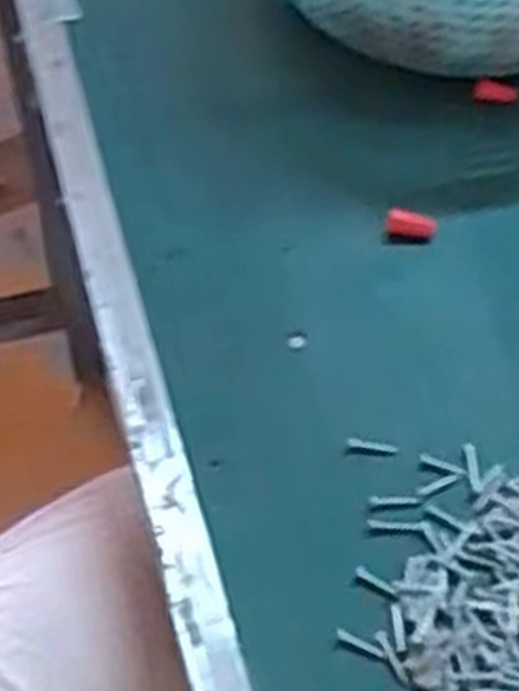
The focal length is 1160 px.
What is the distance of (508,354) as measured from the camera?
0.53 meters

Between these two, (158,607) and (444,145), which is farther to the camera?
(444,145)

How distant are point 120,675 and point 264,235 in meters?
0.22

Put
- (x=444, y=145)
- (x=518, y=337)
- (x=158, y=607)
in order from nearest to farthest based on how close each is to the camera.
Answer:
(x=158, y=607) → (x=518, y=337) → (x=444, y=145)

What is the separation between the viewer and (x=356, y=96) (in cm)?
62.8

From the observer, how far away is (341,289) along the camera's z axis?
554mm

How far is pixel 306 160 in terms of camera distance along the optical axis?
612 millimetres

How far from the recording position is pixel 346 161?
604 millimetres

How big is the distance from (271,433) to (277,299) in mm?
73

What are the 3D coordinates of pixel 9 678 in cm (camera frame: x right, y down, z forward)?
(-9.5, 12.7, 47.7)

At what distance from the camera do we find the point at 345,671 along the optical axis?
0.45 meters

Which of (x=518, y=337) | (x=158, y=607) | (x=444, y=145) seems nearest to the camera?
(x=158, y=607)

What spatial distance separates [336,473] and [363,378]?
0.05 m

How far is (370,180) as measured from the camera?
593 millimetres

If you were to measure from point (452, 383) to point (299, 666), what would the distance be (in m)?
0.14

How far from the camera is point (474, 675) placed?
17.62 inches

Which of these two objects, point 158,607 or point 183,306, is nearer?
point 158,607

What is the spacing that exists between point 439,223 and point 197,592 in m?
0.22

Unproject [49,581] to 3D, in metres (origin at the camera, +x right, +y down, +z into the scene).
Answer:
(-0.086, 0.097, 0.512)

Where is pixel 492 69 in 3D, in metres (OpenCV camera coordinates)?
(0.126, -0.150, 0.611)

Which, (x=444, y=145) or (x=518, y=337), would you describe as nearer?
(x=518, y=337)

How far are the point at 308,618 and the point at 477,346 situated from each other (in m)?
0.15

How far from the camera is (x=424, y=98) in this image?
2.035 feet
